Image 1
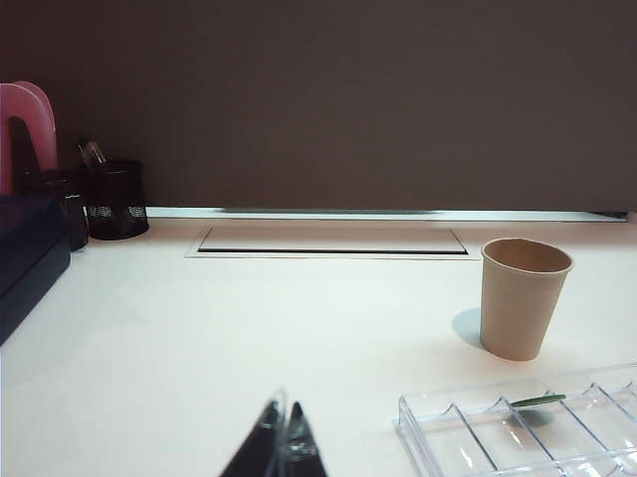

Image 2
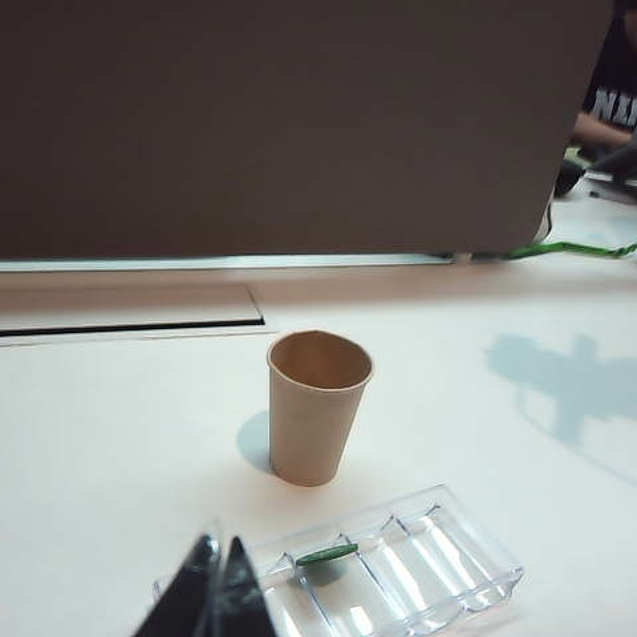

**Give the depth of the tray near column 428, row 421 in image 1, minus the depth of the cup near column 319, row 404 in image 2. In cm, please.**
-5.3

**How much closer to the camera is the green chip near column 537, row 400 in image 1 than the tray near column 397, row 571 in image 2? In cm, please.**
5.3

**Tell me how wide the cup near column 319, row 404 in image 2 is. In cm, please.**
5.9

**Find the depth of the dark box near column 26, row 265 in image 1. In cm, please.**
44.9

